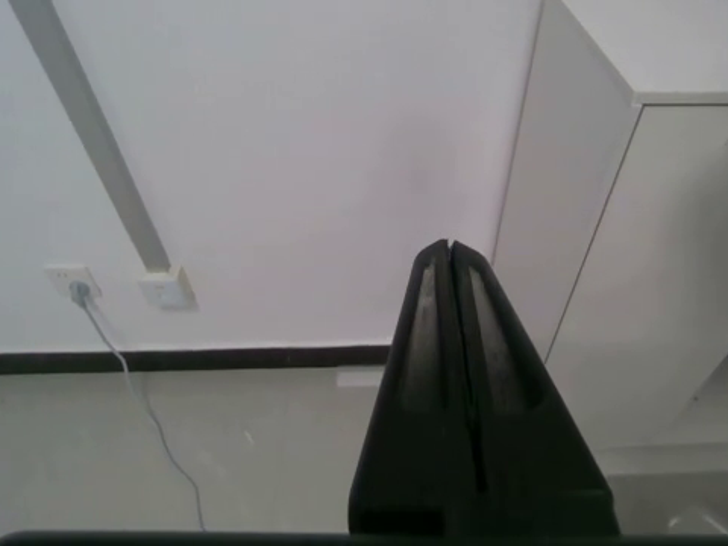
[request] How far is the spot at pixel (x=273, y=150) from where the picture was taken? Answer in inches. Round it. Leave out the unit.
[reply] 30
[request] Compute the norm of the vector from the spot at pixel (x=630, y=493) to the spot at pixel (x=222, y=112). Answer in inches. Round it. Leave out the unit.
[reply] 41
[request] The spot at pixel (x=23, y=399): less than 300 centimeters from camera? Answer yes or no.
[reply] yes
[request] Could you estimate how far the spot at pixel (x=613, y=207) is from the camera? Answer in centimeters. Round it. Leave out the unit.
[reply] 45
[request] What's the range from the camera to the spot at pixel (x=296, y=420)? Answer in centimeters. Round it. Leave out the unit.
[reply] 111
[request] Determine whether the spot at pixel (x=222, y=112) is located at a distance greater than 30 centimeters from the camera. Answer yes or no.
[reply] yes
